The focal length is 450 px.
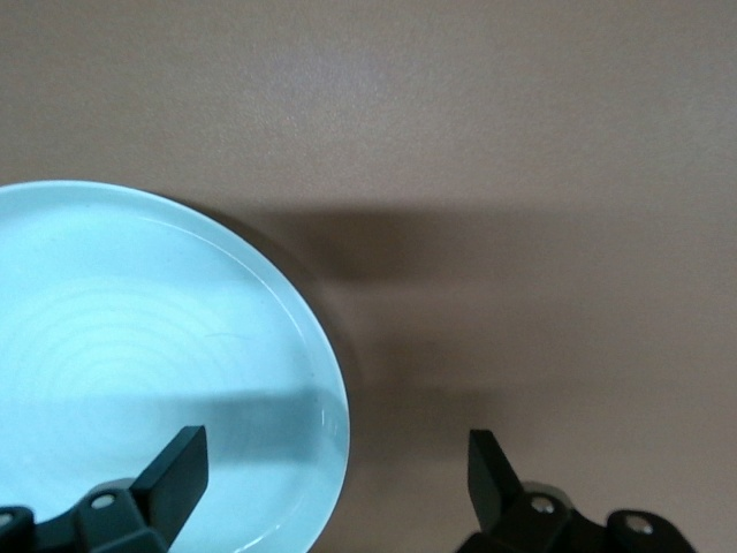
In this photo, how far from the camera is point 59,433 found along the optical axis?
0.589ft

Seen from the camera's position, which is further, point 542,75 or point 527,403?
point 527,403

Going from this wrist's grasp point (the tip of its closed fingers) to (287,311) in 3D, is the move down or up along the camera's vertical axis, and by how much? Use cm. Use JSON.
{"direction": "up", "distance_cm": 4.7}

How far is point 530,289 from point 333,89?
0.106 metres

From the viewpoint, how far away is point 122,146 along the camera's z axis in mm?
158

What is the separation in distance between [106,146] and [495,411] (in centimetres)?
18.1

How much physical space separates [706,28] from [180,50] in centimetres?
18.6

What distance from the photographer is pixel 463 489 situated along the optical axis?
19.3 centimetres

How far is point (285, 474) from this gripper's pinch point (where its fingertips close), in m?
0.042

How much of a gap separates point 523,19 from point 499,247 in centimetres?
8.1

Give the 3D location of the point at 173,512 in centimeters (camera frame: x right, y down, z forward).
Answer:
(-5.6, 6.6, 12.4)

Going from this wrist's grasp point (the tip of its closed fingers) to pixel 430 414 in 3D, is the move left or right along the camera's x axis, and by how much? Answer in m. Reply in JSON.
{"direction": "right", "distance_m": 0.035}

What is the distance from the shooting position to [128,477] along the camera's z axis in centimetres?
18.4

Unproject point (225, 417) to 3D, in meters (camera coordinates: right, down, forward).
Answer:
(-0.060, 0.057, 0.181)

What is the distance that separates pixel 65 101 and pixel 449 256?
0.487 feet

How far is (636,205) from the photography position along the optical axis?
17.0 centimetres

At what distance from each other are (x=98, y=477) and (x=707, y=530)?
0.884ft

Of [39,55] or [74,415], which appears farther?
[74,415]

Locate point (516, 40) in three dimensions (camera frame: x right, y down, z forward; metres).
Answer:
(0.051, -0.084, 0.156)

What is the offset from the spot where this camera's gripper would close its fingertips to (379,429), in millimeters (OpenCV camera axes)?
(14, 3, 22)

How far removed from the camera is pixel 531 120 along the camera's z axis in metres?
0.162

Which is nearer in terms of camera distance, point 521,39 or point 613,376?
point 521,39

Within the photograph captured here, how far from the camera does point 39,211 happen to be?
159 mm

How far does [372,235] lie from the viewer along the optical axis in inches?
6.65

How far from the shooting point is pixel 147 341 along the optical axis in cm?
17.3
